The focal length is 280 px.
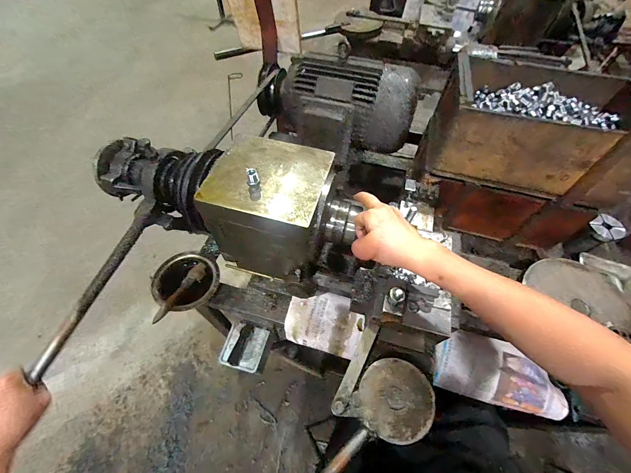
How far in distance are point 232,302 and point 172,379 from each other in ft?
2.780

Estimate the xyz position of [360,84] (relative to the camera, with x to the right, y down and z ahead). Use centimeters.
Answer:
(9.7, -32.9, 59.9)

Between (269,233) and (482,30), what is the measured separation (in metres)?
1.120

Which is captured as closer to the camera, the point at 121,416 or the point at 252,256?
the point at 252,256

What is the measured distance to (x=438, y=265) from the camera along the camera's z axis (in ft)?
1.095

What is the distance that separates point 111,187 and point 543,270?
0.805 metres

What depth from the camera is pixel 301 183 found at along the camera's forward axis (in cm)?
41.5

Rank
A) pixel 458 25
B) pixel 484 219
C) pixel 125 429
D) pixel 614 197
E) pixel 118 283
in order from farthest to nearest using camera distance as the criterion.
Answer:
pixel 458 25 → pixel 118 283 → pixel 125 429 → pixel 484 219 → pixel 614 197

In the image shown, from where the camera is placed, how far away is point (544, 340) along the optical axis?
0.279m

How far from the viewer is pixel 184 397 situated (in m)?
1.125

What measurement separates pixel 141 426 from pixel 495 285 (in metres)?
1.372

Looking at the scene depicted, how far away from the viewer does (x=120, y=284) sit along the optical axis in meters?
1.297

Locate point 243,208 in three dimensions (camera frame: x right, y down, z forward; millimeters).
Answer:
(-99, -38, 383)

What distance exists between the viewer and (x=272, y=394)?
113.5cm

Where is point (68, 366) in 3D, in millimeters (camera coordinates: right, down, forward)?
(-1036, 543, 1162)

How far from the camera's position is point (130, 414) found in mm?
1114

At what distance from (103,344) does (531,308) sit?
1520 millimetres

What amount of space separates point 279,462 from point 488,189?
115.0cm

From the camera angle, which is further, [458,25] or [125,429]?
[458,25]

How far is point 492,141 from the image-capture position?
0.504 m

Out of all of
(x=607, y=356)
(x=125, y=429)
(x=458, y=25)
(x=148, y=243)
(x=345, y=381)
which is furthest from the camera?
(x=458, y=25)

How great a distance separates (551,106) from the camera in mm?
526
